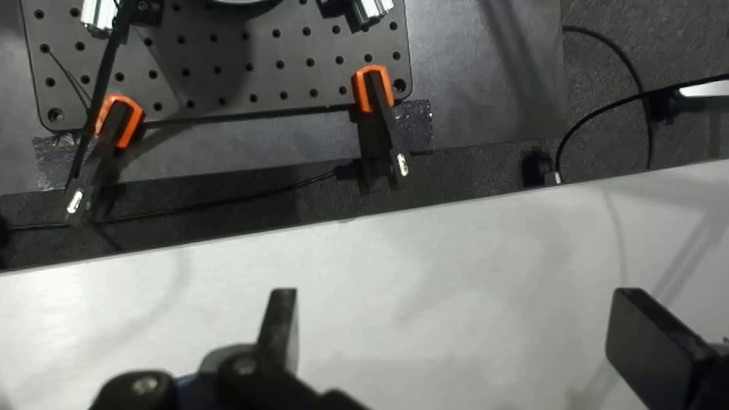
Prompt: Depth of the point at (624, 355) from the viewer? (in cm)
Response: 15.2

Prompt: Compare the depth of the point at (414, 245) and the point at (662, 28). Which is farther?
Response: point at (662, 28)

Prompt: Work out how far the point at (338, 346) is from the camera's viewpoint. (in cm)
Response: 57.3

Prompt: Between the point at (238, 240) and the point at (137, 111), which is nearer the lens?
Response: point at (137, 111)

